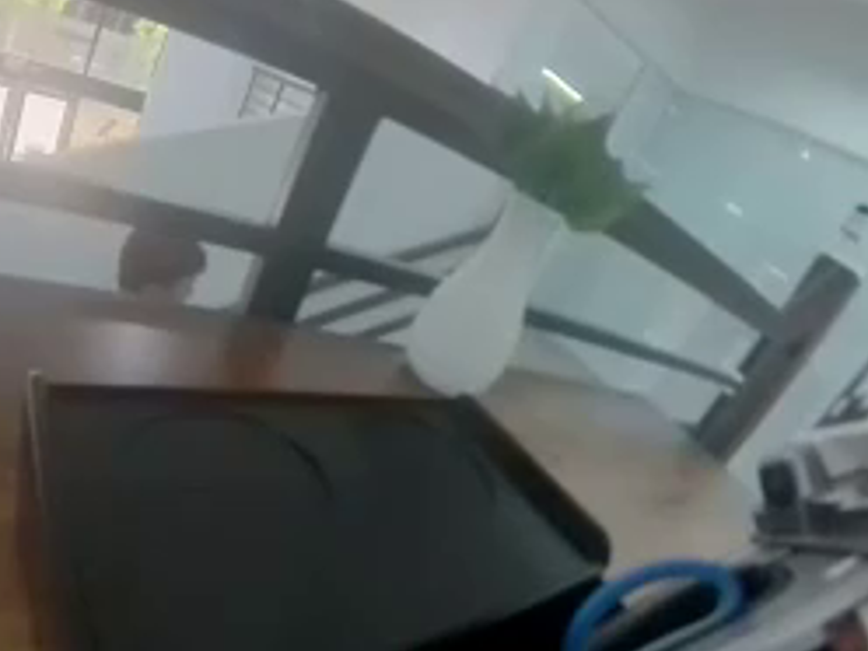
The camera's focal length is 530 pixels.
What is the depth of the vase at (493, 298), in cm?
50.5
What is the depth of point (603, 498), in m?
0.499
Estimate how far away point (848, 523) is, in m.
0.144
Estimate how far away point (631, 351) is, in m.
0.995
